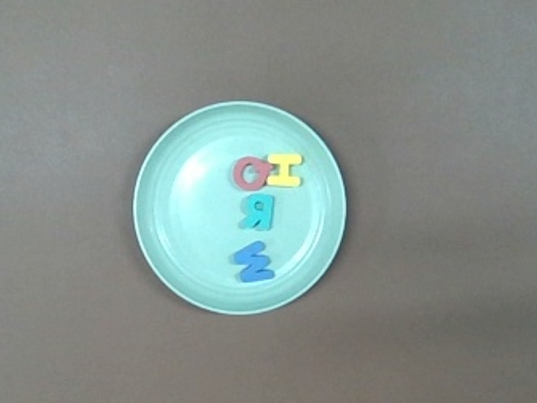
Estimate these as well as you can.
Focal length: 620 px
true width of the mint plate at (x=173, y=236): 20.1 cm
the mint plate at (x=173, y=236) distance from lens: 60.6 cm
